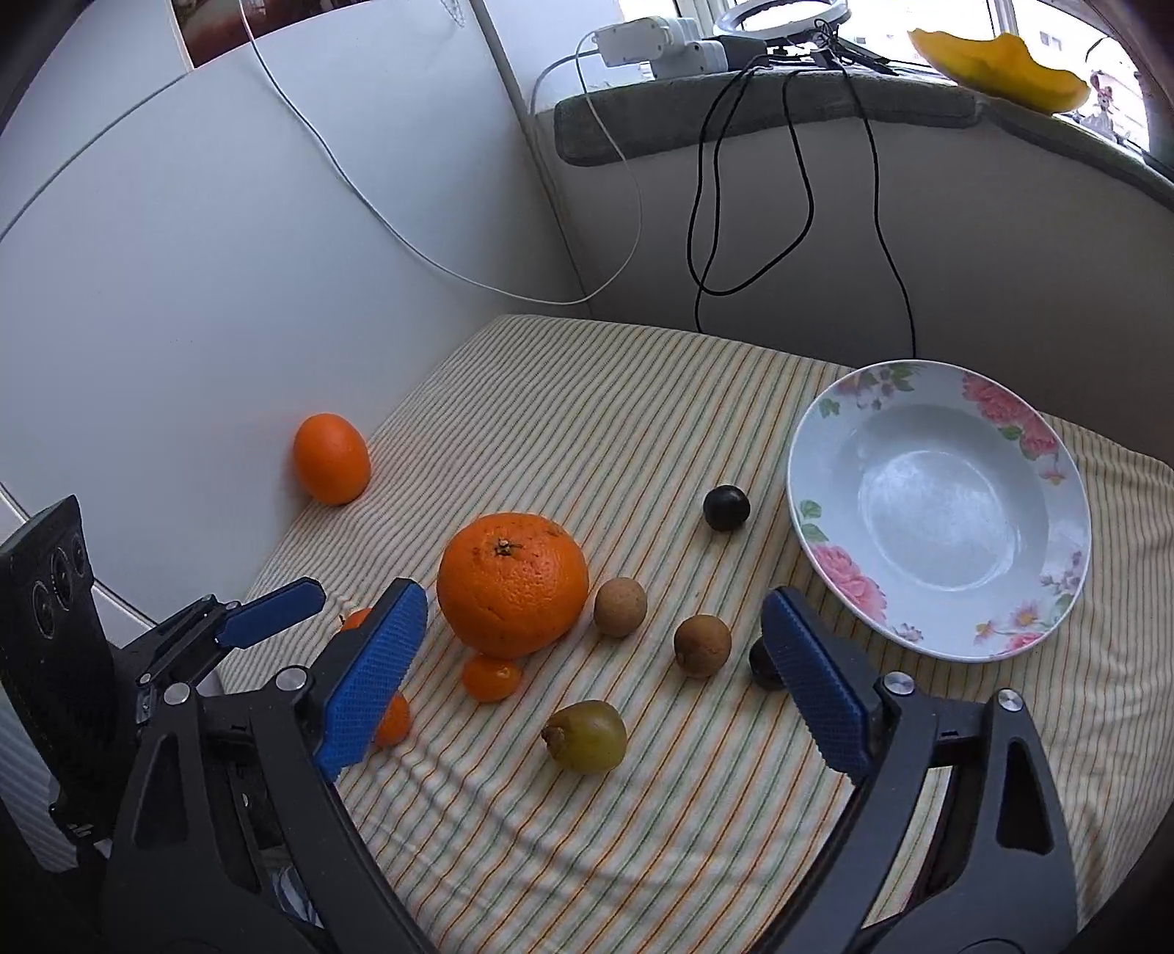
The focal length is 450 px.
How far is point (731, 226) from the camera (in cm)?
37.1
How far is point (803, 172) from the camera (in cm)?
27.4
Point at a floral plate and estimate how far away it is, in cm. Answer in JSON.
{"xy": [939, 505], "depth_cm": 18.4}
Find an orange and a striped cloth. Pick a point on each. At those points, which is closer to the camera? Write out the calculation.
Orange: pixel (511, 581), depth ~ 18.0 cm
Striped cloth: pixel (593, 425), depth ~ 30.2 cm
Compare the depths: 18.0 < 30.2
Answer: orange
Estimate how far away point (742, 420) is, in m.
0.267
